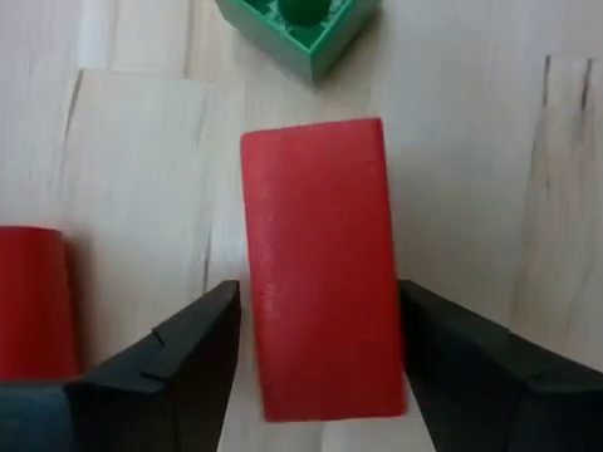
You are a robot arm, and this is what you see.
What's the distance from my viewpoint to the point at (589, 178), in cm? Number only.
10
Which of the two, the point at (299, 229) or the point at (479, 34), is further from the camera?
point at (479, 34)
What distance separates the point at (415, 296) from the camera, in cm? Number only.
9
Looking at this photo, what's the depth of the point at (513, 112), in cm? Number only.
10
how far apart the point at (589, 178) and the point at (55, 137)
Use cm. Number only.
14
